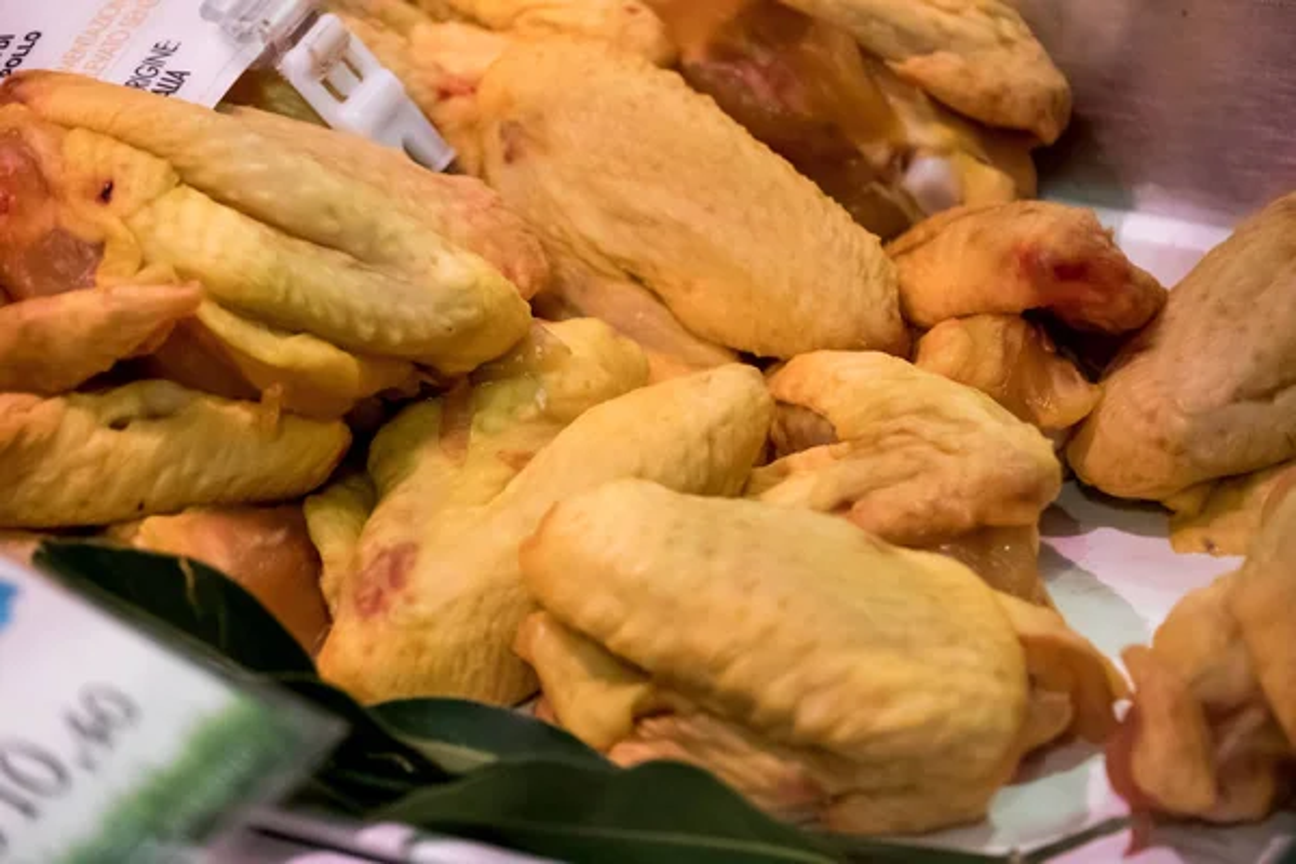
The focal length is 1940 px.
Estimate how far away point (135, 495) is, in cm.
40.7
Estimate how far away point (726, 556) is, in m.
0.36
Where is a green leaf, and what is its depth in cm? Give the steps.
Location: (180, 601)
Edge pixels: (44, 543), (314, 664)
Size in pixels = sqrt((314 - 44)^2 + (664 - 543)^2) = 296 px
Real size ≈ 5.4 cm
Distance from the camera = focal length * real size / size in pixels = 1940 * 5.4 / 296 = 35.4 cm
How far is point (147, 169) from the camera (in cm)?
41.4
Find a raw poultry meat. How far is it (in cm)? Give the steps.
Location: (795, 657)
Edge pixels: (528, 584), (1098, 735)
Size in pixels = sqrt((1098 - 528)^2 + (735 - 584)^2) = 590 px
Real size ≈ 10.9 cm
Distance from the camera = focal length * real size / size in pixels = 1940 * 10.9 / 590 = 35.8 cm
